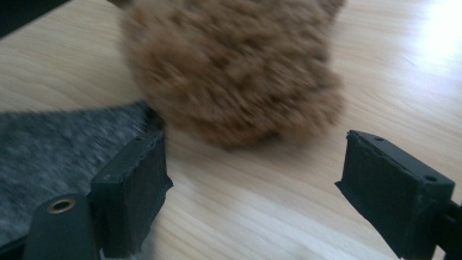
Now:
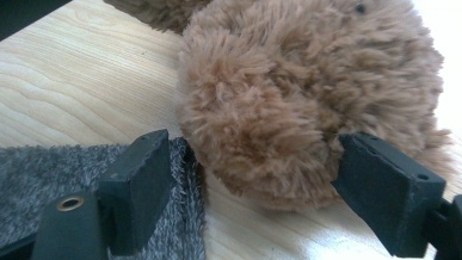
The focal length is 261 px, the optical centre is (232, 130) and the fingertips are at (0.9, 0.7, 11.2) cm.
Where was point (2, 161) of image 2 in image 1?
[1, 121]
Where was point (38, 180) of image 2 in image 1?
[29, 134]
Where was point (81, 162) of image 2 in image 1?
[64, 121]
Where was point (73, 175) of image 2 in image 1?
[57, 130]
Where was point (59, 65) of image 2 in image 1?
[51, 55]
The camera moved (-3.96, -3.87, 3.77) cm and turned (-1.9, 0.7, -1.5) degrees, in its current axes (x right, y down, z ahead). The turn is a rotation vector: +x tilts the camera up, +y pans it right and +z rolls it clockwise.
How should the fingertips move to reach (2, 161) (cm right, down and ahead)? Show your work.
Match in image 1: (1, 121)
Lens distortion: small
Without the rotation = (1, 121) rotated by (1.9, -0.7, 1.5) degrees = (-5, 106)
Parallax in y = 106 - 161 = -55 px
Pixels from centre = 106 - 130 = -24 px
Depth = (focal length · move down - pixels from centre · move ahead) / parallax = (261 · (-3.87) - (-24) · 3.77) / (-55) = (-1010.07 - (-90.48)) / (-55) = -919.59 / (-55) = 16.7 cm
Right of the camera ≈ -14.9 cm
Down from the camera ≈ 2.0 cm
Offset = (right, down, depth) - fingertips = (-14.9, 2.0, 16.7) - (0.9, 0.7, 11.2) = (-15.8, 1.3, 5.5) cm
Would the fingertips close on that exact spot? no
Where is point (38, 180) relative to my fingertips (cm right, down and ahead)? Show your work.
Match in image 1: (29, 134)
Lens distortion: small
Without the rotation = (29, 134) rotated by (1.9, -0.7, 1.5) degrees = (24, 120)
Parallax in y = 120 - 180 = -60 px
Pixels from centre = 120 - 130 = -10 px
Depth = (focal length · move down - pixels from centre · move ahead) / parallax = (261 · (-3.87) - (-10) · 3.77) / (-60) = (-1010.07 - (-37.7)) / (-60) = -972.37 / (-60) = 16.2 cm
Right of the camera ≈ -12.2 cm
Down from the camera ≈ 3.1 cm
Offset = (right, down, depth) - fingertips = (-12.2, 3.1, 16.2) - (0.9, 0.7, 11.2) = (-13.1, 2.4, 5.0) cm
Would the fingertips close on that exact spot? no
